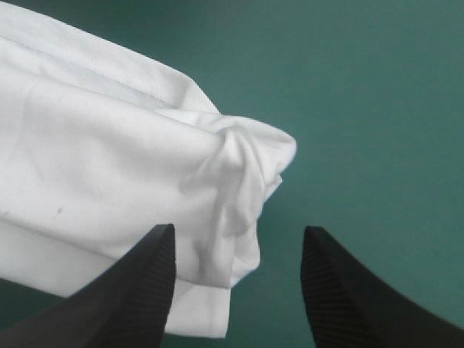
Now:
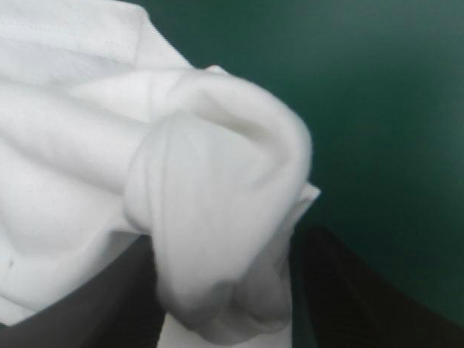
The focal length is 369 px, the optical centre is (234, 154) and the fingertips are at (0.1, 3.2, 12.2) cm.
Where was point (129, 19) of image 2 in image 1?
[170, 76]
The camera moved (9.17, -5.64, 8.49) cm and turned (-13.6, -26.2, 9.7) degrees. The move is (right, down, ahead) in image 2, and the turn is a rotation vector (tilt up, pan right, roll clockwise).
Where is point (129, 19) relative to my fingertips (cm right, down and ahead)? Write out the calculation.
Match in image 1: (170, 76)
Lens distortion: small
Without the rotation = (170, 76) rotated by (13.6, 26.2, -9.7) degrees = (322, -28)
Disparity in x = 322 - 129 = 193 px
Pixels from centre = 322 - 234 = 88 px
Depth = (focal length * move right - pixels from centre * move ahead) / disparity = (369 * 9.17 - 88 * 8.49) / 193 = (3383.73 - 747.12) / 193 = 2636.61 / 193 = 13.7 cm
Right of the camera = (x - centre x) * depth / focal length = (129 - 234) * 13.7 / 369 = -3.9 cm
Down from the camera = (y - centre y) * depth / focal length = (19 - 154) * 13.7 / 369 = -5.0 cm
Offset = (right, down, depth) - fingertips = (-3.9, -5.0, 13.7) - (0.1, 3.2, 12.2) = (-4.0, -8.2, 1.5) cm
Between the fingers? no
